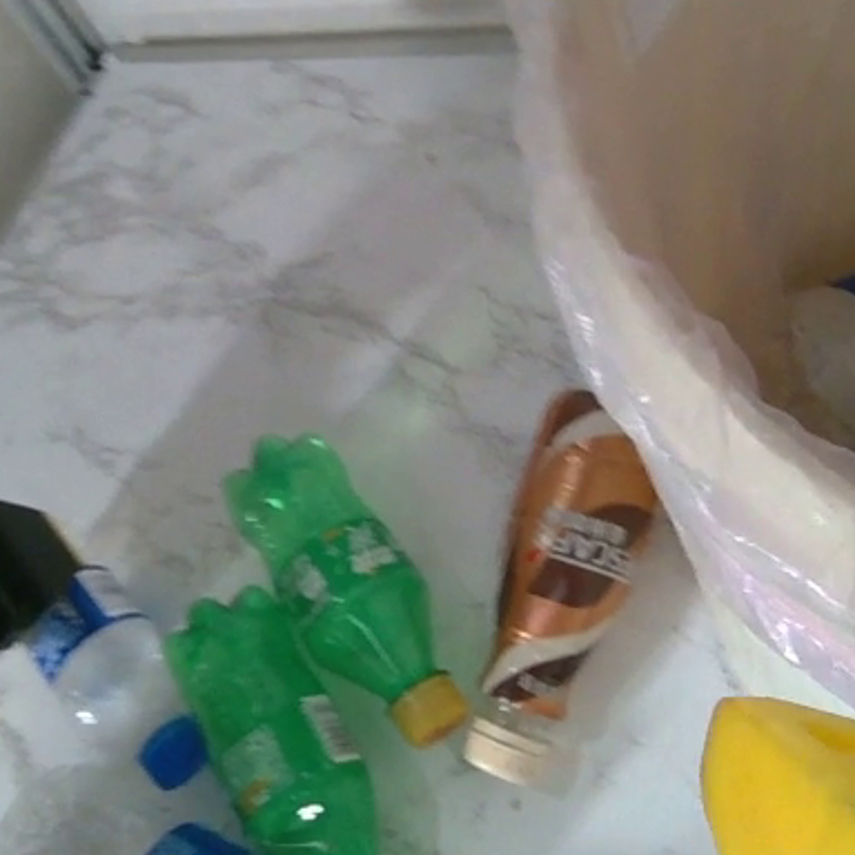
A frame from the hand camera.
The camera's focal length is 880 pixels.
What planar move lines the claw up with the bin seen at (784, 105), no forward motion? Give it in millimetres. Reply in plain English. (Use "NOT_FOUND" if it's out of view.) Just 134 millimeters right and 43 millimeters up.
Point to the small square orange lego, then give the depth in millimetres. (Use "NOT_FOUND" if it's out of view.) NOT_FOUND
